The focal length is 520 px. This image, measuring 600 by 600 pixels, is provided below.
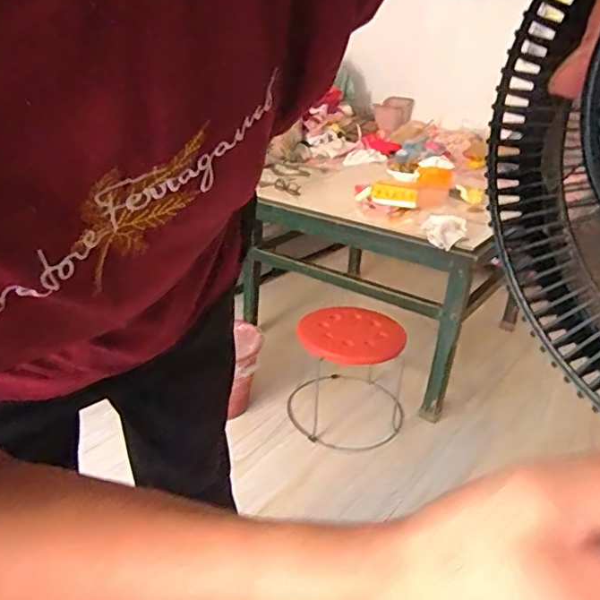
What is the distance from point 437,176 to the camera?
1.979 m

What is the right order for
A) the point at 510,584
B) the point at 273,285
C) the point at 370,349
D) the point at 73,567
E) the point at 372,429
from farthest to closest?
1. the point at 273,285
2. the point at 372,429
3. the point at 370,349
4. the point at 73,567
5. the point at 510,584

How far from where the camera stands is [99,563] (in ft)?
0.682

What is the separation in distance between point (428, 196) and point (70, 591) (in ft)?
6.168

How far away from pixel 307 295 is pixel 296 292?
1.78 inches

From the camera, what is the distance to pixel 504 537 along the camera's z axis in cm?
16.4

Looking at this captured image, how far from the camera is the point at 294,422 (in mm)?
1613

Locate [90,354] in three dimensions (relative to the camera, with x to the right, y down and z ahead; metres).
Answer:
(-0.164, 0.042, 0.409)

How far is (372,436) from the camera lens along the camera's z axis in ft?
5.485

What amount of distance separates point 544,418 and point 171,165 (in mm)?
2178

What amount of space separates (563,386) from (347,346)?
3.651 feet

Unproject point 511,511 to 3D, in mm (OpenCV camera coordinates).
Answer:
(66, 66, 165)

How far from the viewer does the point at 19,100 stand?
170 millimetres

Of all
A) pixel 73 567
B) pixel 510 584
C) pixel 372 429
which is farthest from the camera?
pixel 372 429

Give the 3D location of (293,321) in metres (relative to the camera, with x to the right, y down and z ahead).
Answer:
(-0.024, 0.077, 1.929)

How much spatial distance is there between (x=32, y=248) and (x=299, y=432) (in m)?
1.518

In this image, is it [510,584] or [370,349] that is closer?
[510,584]

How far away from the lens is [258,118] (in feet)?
0.825

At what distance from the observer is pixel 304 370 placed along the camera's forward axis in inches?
70.43

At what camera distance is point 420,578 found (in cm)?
17.2

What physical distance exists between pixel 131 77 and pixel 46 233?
2.70 inches

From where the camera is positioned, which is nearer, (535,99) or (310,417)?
(535,99)

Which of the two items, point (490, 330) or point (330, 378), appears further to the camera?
point (490, 330)
